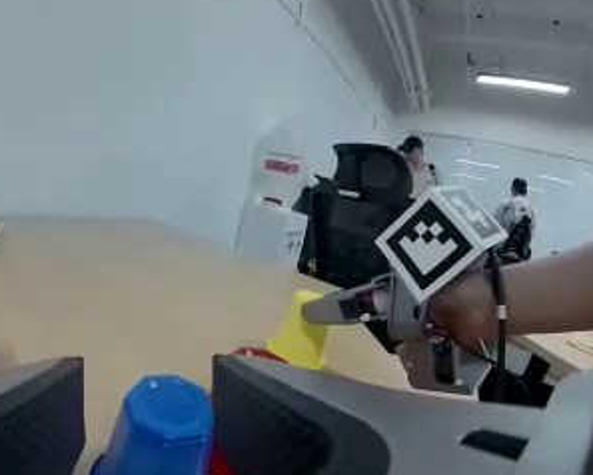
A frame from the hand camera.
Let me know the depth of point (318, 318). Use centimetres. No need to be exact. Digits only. 33
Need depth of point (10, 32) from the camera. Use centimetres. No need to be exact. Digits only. 46
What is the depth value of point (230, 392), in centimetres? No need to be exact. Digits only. 9
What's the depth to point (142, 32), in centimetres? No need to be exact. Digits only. 88
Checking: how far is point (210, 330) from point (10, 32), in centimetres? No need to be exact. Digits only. 97
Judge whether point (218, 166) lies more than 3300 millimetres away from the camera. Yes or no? no
